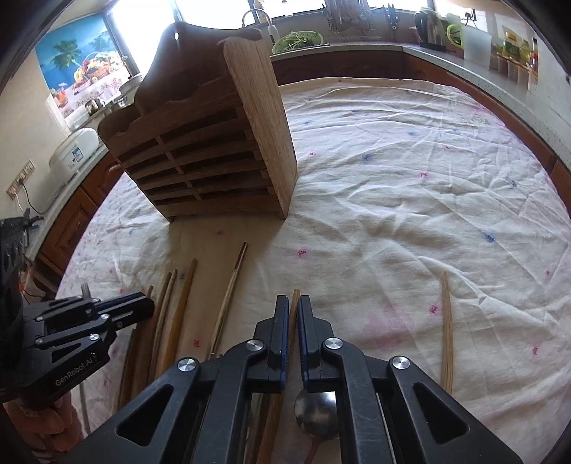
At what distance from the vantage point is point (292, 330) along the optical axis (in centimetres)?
12.1

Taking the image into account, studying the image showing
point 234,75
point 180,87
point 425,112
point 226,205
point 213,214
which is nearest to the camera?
point 234,75

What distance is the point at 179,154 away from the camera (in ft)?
0.44

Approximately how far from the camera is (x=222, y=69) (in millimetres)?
82

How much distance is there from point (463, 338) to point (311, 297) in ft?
0.33

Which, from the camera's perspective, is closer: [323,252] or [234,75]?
[234,75]

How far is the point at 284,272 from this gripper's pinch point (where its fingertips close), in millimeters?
26

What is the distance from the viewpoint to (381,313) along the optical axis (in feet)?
0.38

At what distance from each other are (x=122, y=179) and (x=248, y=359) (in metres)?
0.52

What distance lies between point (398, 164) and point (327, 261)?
0.12 meters

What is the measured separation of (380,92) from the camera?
0.919ft

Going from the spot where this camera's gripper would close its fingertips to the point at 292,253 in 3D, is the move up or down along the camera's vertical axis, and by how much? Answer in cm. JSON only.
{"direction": "up", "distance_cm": 3.0}

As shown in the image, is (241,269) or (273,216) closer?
(241,269)

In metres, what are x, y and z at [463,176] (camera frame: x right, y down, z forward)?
(0.164, -0.064, 0.152)

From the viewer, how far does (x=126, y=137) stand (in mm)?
123

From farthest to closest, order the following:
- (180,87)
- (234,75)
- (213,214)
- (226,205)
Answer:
1. (213,214)
2. (226,205)
3. (180,87)
4. (234,75)

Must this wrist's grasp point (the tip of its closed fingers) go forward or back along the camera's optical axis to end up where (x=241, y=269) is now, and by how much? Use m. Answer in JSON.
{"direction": "forward", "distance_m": 0.027}

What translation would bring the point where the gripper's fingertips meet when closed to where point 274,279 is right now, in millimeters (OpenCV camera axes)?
(-11, -14, 16)

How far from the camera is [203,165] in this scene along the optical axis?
14.4 cm

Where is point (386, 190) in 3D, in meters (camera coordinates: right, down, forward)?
(0.079, -0.045, 0.166)

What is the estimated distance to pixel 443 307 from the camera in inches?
4.09

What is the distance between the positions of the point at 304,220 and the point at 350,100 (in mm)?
254

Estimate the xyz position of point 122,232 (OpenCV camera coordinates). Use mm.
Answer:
(-228, -17, 237)

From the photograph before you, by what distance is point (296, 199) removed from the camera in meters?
0.18

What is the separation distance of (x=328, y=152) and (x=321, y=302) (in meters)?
0.16

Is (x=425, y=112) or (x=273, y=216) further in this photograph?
(x=425, y=112)

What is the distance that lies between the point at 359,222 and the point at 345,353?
106mm
